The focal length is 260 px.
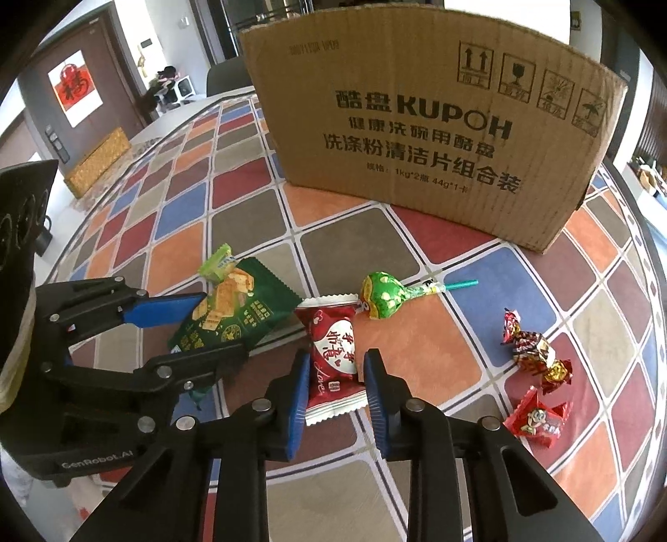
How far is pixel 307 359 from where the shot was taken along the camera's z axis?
0.360 ft

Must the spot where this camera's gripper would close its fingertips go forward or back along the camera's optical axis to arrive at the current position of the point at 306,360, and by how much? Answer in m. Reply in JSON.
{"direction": "back", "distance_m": 0.021}

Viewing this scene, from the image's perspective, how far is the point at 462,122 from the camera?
105 millimetres

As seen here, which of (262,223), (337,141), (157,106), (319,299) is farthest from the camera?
(157,106)

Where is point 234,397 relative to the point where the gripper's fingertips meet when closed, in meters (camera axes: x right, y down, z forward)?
(-0.061, 0.028, 0.003)

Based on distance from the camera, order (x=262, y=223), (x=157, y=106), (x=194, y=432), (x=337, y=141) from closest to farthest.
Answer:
1. (x=194, y=432)
2. (x=337, y=141)
3. (x=262, y=223)
4. (x=157, y=106)

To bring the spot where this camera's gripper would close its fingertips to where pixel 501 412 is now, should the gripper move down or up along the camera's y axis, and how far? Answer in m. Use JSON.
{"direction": "down", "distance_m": 0.031}

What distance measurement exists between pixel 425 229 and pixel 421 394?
114mm

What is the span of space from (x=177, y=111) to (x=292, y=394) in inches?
42.25

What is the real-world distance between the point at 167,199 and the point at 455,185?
32.2cm

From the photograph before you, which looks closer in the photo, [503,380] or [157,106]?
[503,380]

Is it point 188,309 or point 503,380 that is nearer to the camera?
point 503,380

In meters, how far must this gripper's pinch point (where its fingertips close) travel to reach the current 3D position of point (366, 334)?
0.023

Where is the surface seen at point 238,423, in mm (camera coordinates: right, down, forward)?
(-30, 42, 67)

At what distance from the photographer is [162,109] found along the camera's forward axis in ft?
4.475

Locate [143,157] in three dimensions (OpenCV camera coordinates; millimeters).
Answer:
(-449, -300, 412)

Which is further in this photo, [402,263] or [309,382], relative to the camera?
[402,263]

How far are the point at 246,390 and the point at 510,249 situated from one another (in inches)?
7.96

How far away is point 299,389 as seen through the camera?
87mm

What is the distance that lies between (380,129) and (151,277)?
0.744 feet

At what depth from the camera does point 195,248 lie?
0.203 metres

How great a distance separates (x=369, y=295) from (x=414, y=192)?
0.291 feet

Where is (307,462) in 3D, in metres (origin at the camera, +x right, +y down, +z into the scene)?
(-0.016, 0.090, 0.110)

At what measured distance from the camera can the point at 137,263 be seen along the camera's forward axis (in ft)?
0.687

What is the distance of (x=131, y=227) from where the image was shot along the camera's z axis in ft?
0.829

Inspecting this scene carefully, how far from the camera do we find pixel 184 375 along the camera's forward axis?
0.324ft

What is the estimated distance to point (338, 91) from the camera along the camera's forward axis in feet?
0.395
